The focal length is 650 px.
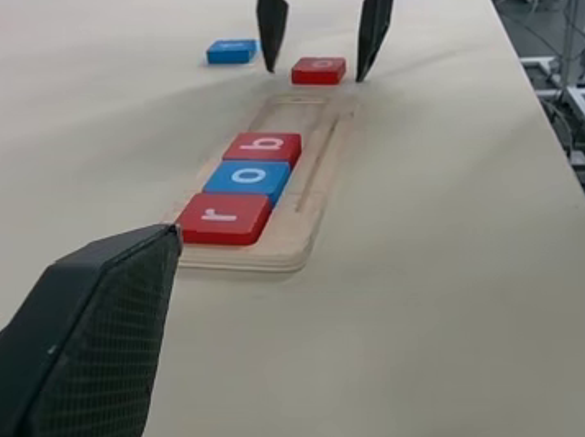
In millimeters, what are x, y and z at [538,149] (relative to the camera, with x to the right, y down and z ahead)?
(112, -31, 282)

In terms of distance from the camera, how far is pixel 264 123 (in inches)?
12.68

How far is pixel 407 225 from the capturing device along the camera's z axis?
0.238 m

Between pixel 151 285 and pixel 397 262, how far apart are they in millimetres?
138

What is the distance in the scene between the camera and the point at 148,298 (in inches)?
3.56

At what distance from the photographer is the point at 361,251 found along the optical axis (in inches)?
8.88

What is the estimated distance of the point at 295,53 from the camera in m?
0.434

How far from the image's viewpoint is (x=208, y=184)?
0.254 m

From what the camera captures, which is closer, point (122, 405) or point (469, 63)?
point (122, 405)

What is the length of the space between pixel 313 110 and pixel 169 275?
242 mm

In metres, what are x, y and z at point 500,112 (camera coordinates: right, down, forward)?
(0.108, -0.055, 0.323)

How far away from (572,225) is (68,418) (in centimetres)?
20.5

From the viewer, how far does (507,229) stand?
0.752 ft

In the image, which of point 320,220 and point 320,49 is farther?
point 320,49

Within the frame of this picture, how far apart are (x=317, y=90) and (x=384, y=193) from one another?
128 mm

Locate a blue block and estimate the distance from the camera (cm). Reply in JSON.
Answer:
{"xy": [231, 53], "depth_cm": 42.2}

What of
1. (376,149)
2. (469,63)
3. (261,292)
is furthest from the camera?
(469,63)

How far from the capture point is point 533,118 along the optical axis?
314 mm
